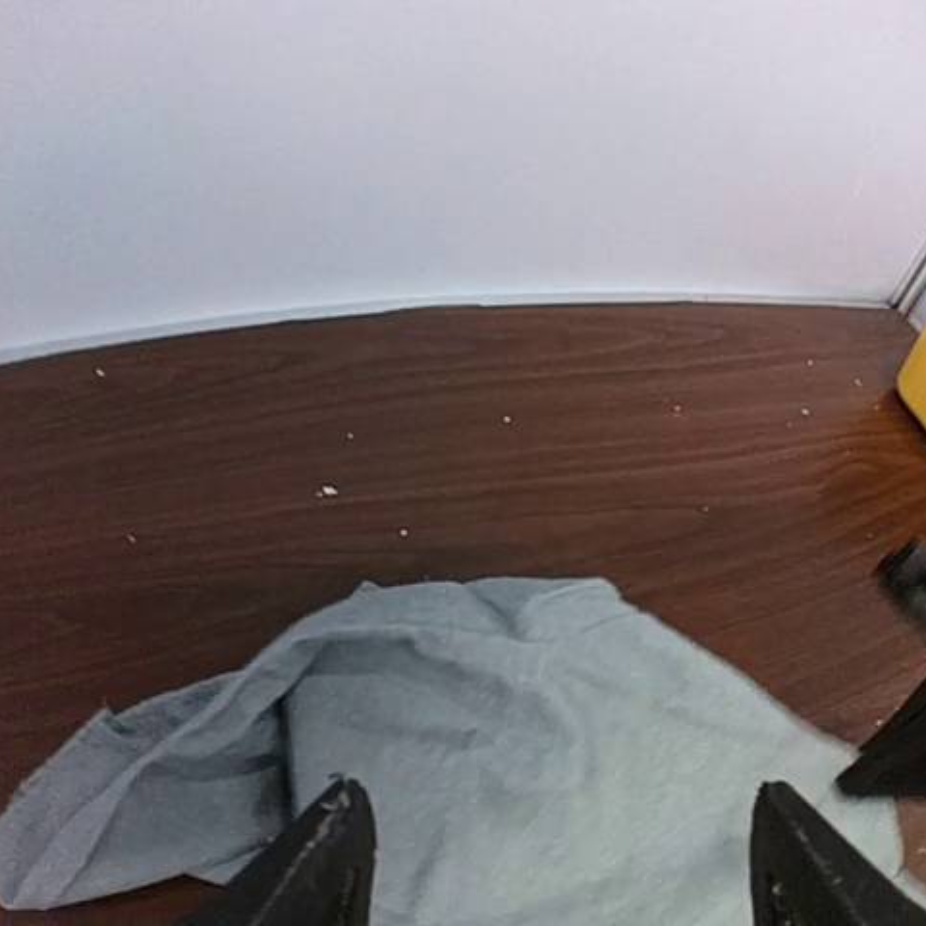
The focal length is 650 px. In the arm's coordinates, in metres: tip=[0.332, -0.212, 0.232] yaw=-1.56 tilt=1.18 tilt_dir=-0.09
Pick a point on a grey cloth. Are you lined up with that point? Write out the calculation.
Grey cloth: at (562, 762)
Where the gripper would land if it went straight down: (446, 911)
Error right in the picture ≈ 0.052 m
Error up in the picture ≈ 0.078 m
Picture right, in the arm's axes = (cos(yaw), sin(yaw)) = (cos(-1.56), sin(-1.56)) = (0.011, -1.000)
Picture up, in the arm's axes = (-sin(yaw), cos(yaw)) = (1.000, 0.011)
Move = error right × picture right + error up × picture up = 0.052 × (0.011, -1.000) + 0.078 × (1.000, 0.011) = (0.079, -0.051) m
New position = tip + move = (0.332, -0.212) + (0.079, -0.051) = (0.411, -0.263) m
Distance to move = √(0.079² + (-0.051)²) = 0.094 m
Lined up (within 0.02 m)? 0.094 ≥ 0.02, so no
